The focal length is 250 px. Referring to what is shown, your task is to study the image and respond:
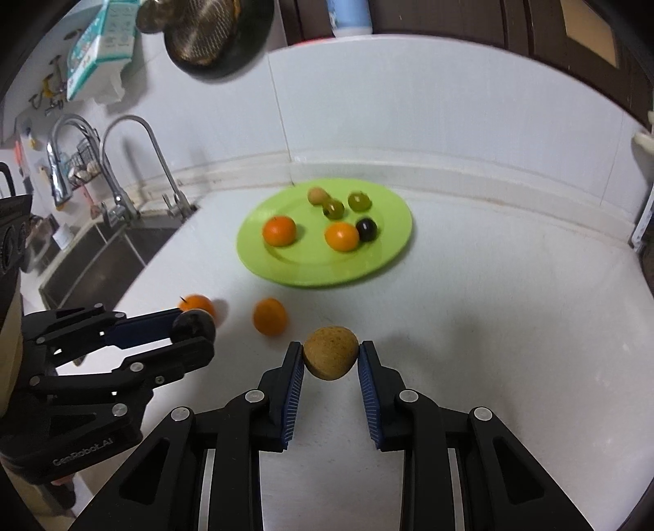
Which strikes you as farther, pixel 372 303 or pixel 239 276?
pixel 239 276

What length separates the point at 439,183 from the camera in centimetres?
34.0

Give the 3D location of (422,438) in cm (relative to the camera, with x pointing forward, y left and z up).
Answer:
(5.4, -2.4, -4.2)

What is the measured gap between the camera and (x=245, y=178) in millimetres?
441

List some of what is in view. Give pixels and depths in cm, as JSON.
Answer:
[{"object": "tabletop", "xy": [511, 327], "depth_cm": 19.0}, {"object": "tan fruit", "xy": [330, 358], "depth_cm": 10.4}]

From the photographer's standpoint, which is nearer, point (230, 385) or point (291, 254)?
point (230, 385)

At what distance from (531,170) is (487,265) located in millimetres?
208

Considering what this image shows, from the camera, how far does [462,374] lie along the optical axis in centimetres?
17.3

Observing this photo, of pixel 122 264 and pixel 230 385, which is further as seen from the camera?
pixel 122 264

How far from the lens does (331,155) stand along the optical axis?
375 mm

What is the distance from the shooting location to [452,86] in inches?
9.15

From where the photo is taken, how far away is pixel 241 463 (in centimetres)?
4.7

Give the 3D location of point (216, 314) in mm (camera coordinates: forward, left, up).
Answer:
(249, 122, -36)

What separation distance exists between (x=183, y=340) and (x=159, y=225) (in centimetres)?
48.4

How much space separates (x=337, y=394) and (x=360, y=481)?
2.79 inches

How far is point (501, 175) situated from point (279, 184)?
0.381m

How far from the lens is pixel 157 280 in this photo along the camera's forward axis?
0.306 m

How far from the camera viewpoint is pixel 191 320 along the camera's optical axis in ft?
0.402
